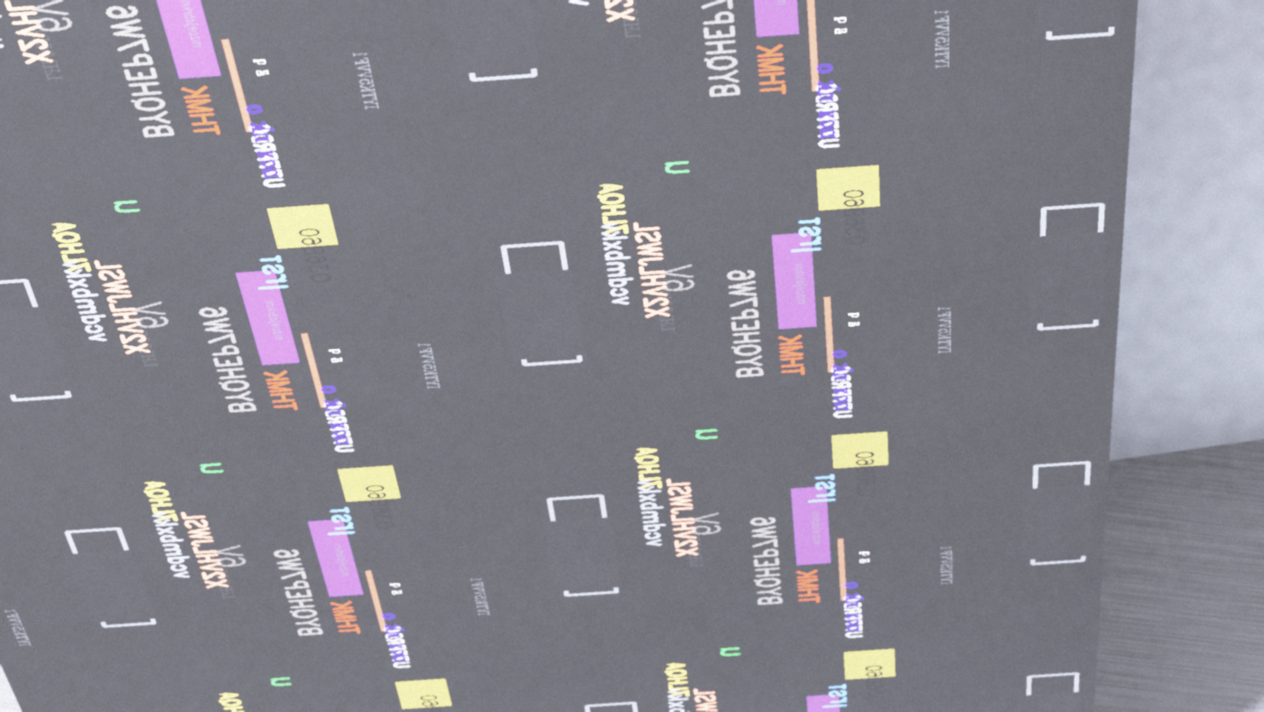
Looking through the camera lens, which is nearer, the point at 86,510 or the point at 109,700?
the point at 86,510

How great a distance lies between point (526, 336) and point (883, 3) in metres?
0.10

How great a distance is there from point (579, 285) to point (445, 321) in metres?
0.02

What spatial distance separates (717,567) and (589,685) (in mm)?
47

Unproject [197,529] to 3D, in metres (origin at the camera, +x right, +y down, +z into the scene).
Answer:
(-0.069, 0.027, 0.667)

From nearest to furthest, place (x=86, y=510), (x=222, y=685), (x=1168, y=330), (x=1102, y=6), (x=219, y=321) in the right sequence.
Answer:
(x=1102, y=6) < (x=219, y=321) < (x=86, y=510) < (x=222, y=685) < (x=1168, y=330)

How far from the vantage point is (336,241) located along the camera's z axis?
1.950ft

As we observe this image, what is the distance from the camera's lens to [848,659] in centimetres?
71.8

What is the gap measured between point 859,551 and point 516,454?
0.216 feet

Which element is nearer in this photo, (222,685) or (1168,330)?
(222,685)

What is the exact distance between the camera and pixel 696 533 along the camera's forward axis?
0.68 metres

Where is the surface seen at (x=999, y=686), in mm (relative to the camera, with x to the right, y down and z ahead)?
(63, 57, 729)

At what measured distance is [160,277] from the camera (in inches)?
23.66

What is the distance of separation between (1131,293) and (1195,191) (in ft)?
0.11

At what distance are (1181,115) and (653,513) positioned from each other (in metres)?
0.12

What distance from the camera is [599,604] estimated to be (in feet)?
2.28

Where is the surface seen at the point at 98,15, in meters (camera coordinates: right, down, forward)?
(-0.069, -0.044, 0.544)

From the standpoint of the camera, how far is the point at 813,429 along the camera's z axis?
64.7 cm

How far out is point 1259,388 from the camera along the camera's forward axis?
2.652ft

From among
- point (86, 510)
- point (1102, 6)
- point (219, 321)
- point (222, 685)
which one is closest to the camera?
point (1102, 6)

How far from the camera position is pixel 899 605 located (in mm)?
701

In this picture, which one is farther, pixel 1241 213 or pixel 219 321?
pixel 1241 213

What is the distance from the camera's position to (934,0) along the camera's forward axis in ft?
1.80
